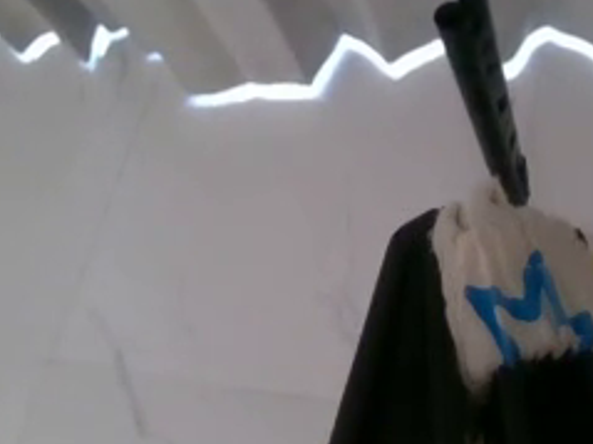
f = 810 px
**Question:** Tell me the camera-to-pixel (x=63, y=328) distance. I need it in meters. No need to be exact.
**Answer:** It's 1.5 meters away.

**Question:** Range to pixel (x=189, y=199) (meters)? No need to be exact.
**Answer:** Estimated at 1.5 meters.

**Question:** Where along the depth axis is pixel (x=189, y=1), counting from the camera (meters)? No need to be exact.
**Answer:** Looks like 1.5 meters.

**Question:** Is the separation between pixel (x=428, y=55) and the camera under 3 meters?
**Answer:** yes

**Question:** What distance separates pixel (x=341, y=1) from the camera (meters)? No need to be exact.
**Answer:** About 1.4 meters.

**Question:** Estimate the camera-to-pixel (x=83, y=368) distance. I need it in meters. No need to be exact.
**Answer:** Around 1.4 meters.

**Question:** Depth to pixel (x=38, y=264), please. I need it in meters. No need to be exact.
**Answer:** The depth is 1.6 meters.

